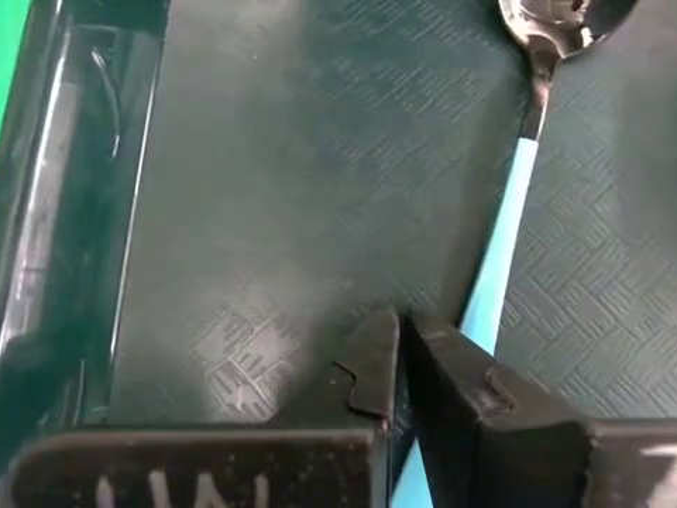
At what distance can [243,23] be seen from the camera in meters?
0.119

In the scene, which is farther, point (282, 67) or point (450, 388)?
point (282, 67)

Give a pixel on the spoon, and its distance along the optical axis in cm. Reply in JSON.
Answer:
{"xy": [508, 225], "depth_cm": 10.7}

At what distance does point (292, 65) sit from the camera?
0.117 metres

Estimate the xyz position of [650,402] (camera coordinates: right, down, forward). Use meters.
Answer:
(0.072, 0.034, 0.100)

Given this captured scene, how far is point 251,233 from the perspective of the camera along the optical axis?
0.111 meters

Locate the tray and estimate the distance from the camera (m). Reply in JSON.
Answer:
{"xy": [257, 212], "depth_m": 0.112}

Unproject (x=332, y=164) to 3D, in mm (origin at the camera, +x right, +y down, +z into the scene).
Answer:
(-1, -22, 113)

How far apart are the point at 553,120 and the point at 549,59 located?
0.016 metres

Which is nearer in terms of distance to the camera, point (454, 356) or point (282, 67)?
point (454, 356)

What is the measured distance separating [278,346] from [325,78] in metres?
0.067

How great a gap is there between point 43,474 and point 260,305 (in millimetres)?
72

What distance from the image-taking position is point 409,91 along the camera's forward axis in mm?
115

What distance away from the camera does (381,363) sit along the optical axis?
0.074 m

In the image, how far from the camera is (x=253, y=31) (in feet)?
0.389

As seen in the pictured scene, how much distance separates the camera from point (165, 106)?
0.117 m

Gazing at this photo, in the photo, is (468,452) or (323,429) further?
(468,452)

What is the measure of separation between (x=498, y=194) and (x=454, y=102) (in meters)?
0.026

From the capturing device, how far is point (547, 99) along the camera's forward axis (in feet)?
0.366
